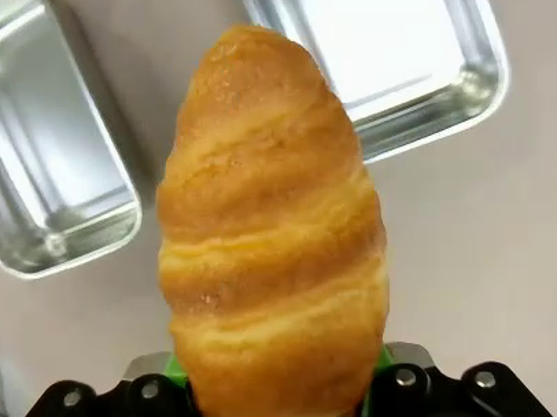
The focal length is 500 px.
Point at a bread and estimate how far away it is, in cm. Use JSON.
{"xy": [272, 265], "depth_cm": 9.9}
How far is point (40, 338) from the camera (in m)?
0.416
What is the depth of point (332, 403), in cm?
10.3
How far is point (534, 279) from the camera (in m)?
0.352
